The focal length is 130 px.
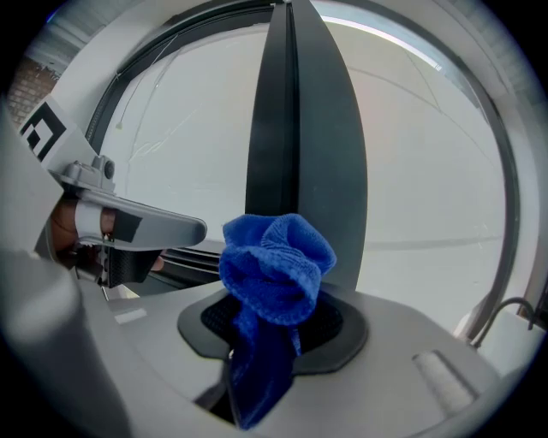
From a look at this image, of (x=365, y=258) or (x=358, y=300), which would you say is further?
(x=365, y=258)

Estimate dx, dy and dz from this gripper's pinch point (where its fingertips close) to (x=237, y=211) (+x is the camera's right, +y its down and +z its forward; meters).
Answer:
(-0.051, -0.062, 0.096)

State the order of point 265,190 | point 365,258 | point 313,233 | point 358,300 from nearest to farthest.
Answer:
point 358,300 < point 313,233 < point 265,190 < point 365,258

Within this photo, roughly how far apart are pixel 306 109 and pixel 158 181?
0.994 ft

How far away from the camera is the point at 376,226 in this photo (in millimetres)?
186

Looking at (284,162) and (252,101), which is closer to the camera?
(284,162)

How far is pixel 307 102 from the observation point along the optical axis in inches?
4.23

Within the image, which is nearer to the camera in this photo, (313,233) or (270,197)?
(313,233)

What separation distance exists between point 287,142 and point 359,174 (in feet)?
0.247

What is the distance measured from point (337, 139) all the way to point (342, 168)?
29 mm

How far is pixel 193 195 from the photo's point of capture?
210 millimetres

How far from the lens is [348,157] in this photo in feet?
0.346

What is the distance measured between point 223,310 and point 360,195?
0.143m

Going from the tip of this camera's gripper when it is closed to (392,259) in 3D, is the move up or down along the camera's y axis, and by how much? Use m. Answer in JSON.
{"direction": "down", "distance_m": 0.025}

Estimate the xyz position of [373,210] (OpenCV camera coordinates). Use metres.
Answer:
(0.166, -0.012, 0.186)

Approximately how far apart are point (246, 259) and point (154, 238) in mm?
75

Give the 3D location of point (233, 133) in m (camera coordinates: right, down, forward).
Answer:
(-0.072, -0.148, 0.199)

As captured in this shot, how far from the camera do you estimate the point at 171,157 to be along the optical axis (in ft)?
0.699

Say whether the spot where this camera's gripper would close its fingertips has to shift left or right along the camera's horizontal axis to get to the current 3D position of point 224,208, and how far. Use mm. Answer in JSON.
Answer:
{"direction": "left", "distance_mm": 74}

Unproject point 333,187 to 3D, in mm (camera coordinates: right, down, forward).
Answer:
(53, -26, 108)

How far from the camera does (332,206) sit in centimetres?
10.9

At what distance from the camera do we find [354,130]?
0.339ft

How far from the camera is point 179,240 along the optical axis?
0.314ft

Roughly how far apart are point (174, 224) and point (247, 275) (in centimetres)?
7.1

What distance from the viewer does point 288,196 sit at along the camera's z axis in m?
0.116

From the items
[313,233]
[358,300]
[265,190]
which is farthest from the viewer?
[265,190]

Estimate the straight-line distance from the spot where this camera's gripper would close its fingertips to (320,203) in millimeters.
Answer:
81
